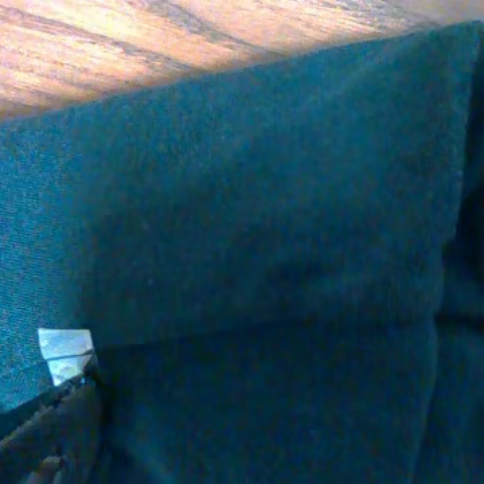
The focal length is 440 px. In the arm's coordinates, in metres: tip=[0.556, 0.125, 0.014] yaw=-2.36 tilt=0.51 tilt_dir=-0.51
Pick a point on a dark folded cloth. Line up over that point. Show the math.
Dark folded cloth: pixel (269, 269)
Going straight down, the gripper lands at: (297, 393)
Error right in the picture ≈ -0.007 m
Error up in the picture ≈ 0.028 m
Picture right, in the arm's axes = (cos(yaw), sin(yaw)) = (cos(-2.36), sin(-2.36)) = (-0.710, -0.704)
Picture up, in the arm's axes = (-sin(yaw), cos(yaw)) = (0.704, -0.710)
Move = error right * picture right + error up * picture up = -0.007 * (-0.710, -0.704) + 0.028 * (0.704, -0.710) = (0.025, -0.015) m
New position = tip + move = (0.556, 0.125) + (0.025, -0.015) = (0.581, 0.110) m
Length of the move = sqrt(0.025^2 + (-0.015)^2) = 0.029 m
Lined up already (within 0.02 m)? 0.029 >= 0.02, so no
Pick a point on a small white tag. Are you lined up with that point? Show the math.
Small white tag: pixel (66, 346)
Going straight down, the gripper lands at: (297, 393)
Error right in the picture ≈ -0.061 m
Error up in the picture ≈ 0.007 m
Picture right, in the arm's axes = (cos(yaw), sin(yaw)) = (cos(-2.36), sin(-2.36)) = (-0.710, -0.704)
Picture up, in the arm's axes = (-sin(yaw), cos(yaw)) = (0.704, -0.710)
Move = error right * picture right + error up * picture up = -0.061 * (-0.710, -0.704) + 0.007 * (0.704, -0.710) = (0.048, 0.038) m
New position = tip + move = (0.556, 0.125) + (0.048, 0.038) = (0.604, 0.163) m
Length of the move = sqrt(0.048^2 + 0.038^2) = 0.061 m
Lined up (within 0.02 m)? 0.061 >= 0.02, so no
